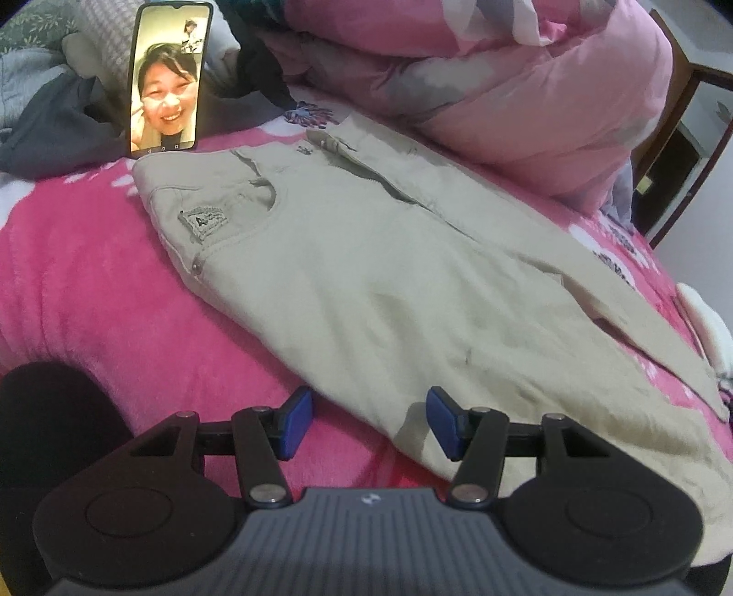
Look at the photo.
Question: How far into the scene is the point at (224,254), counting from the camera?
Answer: 17.7 cm

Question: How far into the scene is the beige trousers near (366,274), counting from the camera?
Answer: 21.4 cm

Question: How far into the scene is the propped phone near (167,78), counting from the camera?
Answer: 21.9 cm

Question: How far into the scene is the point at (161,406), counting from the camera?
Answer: 13.0 cm

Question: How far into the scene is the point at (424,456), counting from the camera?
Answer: 14.7 cm

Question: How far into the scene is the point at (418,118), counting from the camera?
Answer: 50.4 cm

